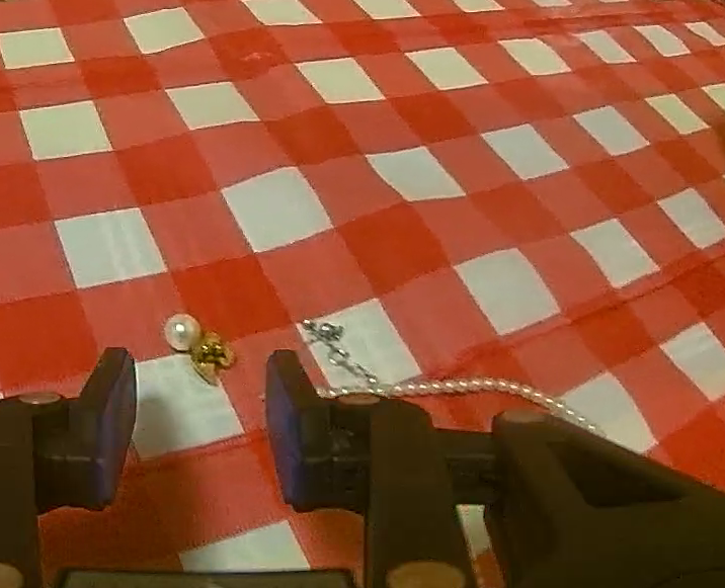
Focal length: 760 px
### Pixel <227, 374> is how far from the pearl earring at pixel <181, 328> in mm? Leave out the unit.
17

### Relative to the pearl earring at pixel <181, 328>, how far back does pixel <583, 210> sit in mm? Leave out the unit.
79

### Estimate the distance from the camera to pixel <629, 422>. I need it in mm. Leave out the unit.
209

### What's the range from the camera to pixel <227, 374> in mm? Leave out the unit.
190

### Is pixel <515, 112> more in the foreground than pixel <372, 153>?
no

### Pixel <538, 171> and pixel <372, 153>: distance in mm? Leave out the unit.
65

### What distance is pixel <182, 98> from the camera at in mm? Leave out the unit.
254

### Distance of pixel <182, 98> relative to pixel <515, 112> in mm? Leave out the unit.
134

